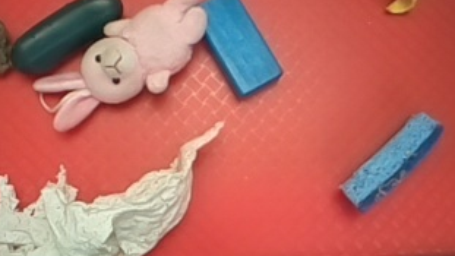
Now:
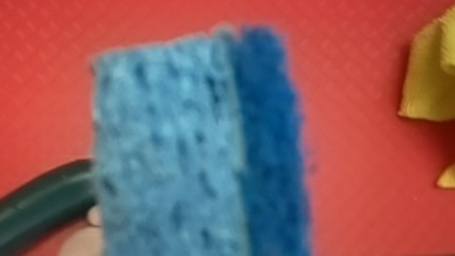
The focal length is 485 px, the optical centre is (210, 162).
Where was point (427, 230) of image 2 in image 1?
[384, 51]
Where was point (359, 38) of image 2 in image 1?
out of view
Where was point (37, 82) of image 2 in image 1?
out of view
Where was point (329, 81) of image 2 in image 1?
out of view
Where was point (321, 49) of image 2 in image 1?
out of view
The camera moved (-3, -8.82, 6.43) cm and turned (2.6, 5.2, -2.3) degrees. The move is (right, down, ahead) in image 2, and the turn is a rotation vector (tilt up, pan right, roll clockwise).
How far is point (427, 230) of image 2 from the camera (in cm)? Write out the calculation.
In image 1: (384, 51)
Lens distortion: small
Without the rotation = (384, 51) rotated by (-2.6, -5.2, 2.3) degrees = (338, 83)
Parallax in y = 83 - 230 = -147 px
Pixels from centre = 83 - 162 = -79 px
Depth = (focal length * move down - pixels from centre * move ahead) / parallax = (485 * (-8.82) - (-79) * 6.43) / (-147) = (-4277.7 - (-507.97)) / (-147) = -3769.73 / (-147) = 25.6 cm
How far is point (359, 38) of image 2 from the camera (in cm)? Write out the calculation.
In image 1: out of view, so can't triangulate
Depth by eye ≈ 25.9 cm
